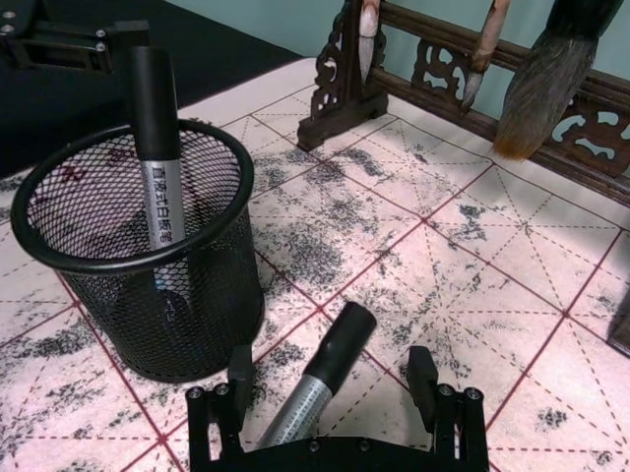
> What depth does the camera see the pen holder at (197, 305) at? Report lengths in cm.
About 15.7 cm from the camera.
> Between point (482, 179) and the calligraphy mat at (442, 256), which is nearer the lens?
Pretty sure it's the calligraphy mat at (442, 256).
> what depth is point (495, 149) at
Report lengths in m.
Its depth is about 0.230 m.
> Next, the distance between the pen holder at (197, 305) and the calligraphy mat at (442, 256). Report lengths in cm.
About 16.2 cm.
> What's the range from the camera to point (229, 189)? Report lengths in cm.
About 19.1 cm from the camera.
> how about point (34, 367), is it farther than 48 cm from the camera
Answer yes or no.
no
